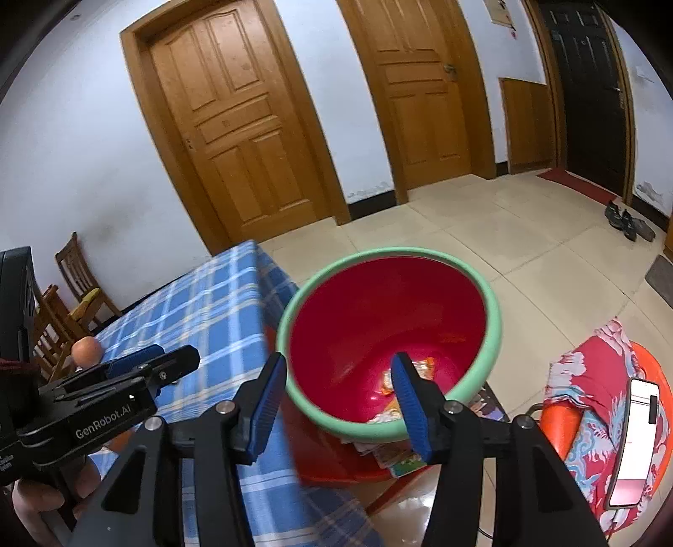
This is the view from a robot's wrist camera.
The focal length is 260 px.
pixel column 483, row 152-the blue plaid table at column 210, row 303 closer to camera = blue plaid table at column 210, row 303
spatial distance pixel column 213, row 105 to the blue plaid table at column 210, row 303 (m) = 1.66
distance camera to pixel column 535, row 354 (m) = 0.66
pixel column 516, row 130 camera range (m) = 1.49
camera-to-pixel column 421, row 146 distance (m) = 1.69
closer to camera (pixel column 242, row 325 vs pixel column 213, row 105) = pixel column 242, row 325
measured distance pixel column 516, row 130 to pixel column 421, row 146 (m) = 0.95
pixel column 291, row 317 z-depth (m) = 0.32
